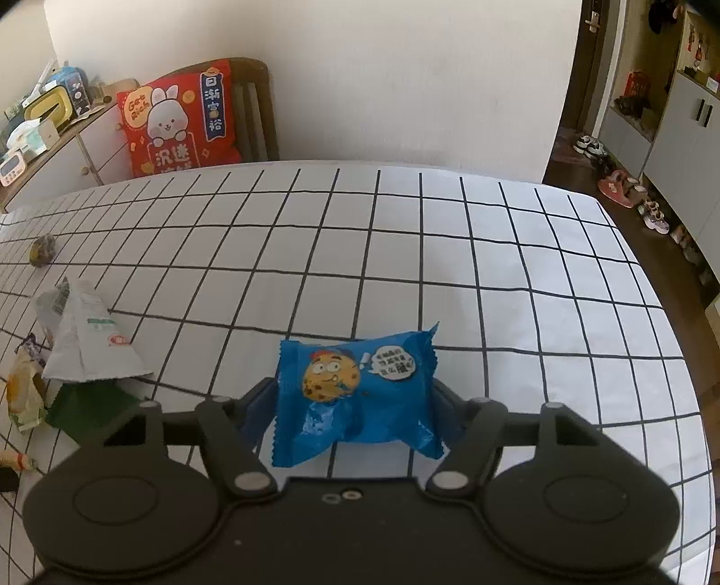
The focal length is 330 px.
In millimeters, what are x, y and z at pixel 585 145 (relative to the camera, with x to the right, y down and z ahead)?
(1659, -1182, 1790)

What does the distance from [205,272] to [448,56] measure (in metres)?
0.86

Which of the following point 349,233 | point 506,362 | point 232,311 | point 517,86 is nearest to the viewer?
point 506,362

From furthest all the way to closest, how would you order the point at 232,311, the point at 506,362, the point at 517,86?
the point at 517,86 > the point at 232,311 > the point at 506,362

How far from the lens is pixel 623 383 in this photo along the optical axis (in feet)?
0.55

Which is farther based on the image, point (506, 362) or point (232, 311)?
point (232, 311)

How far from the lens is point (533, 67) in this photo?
2.189ft

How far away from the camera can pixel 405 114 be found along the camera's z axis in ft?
2.75

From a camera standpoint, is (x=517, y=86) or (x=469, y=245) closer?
(x=469, y=245)

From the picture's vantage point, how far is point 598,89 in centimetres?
160.1

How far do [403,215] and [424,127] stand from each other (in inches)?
30.56

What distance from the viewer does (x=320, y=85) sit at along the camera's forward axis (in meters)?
0.77

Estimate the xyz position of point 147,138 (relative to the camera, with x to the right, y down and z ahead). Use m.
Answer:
(-0.571, -0.466, 0.704)

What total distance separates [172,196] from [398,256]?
24.2 centimetres

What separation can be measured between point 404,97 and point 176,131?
0.63m

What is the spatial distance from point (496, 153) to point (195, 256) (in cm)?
99.6

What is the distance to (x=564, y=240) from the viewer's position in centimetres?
24.3

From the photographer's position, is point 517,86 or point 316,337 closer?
point 316,337

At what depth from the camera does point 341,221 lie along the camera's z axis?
10.20 inches

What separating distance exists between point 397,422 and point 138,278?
238mm

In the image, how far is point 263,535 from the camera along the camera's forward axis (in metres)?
0.04

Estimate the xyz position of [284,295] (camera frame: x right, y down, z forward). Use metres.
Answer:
(-0.047, -0.009, 0.219)

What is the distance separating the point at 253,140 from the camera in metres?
0.84
